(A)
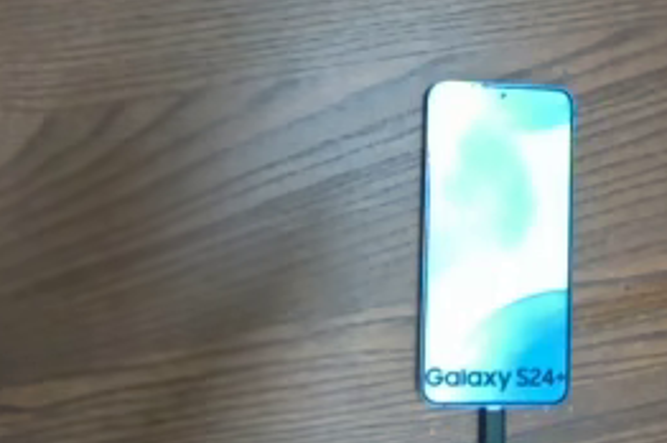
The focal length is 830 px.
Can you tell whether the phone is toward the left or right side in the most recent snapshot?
right
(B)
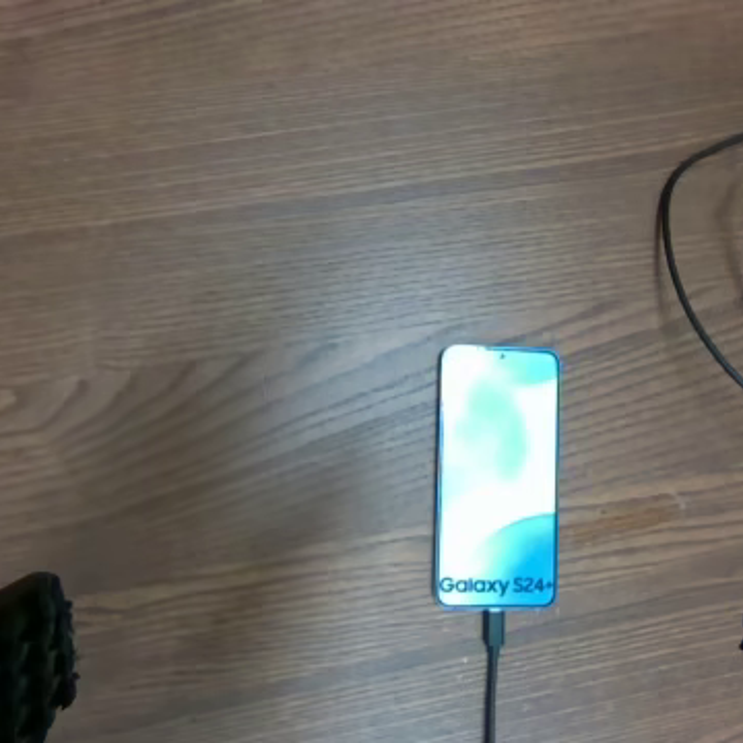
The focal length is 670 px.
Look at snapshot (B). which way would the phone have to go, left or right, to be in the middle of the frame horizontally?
left
